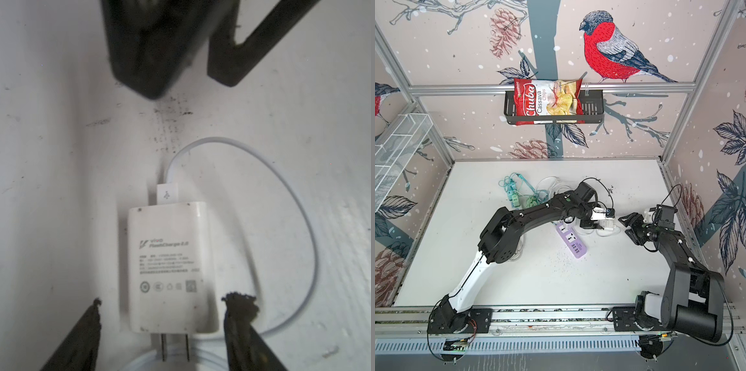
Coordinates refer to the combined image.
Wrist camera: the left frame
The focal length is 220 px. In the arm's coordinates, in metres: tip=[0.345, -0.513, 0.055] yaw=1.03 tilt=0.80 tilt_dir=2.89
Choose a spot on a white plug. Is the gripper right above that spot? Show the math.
White plug: pixel (167, 265)
Going straight down, the gripper lands at: (164, 309)
Error right in the picture ≈ 0.002 m
Error up in the picture ≈ 0.019 m
Picture right, in the arm's axes = (cos(yaw), sin(yaw)) = (cos(1.03), sin(1.03)) = (0.515, 0.857)
Picture up, in the arm's axes = (-sin(yaw), cos(yaw)) = (-0.857, 0.515)
Move = error right × picture right + error up × picture up = 0.002 × (0.515, 0.857) + 0.019 × (-0.857, 0.515) = (-0.015, 0.011) m
Target = tip + move = (0.345, -0.513) + (-0.015, 0.011) = (0.330, -0.502) m
Distance to move = √((-0.015)² + 0.011²) = 0.019 m
Lined up (within 0.02 m)? 0.019 < 0.02, so yes
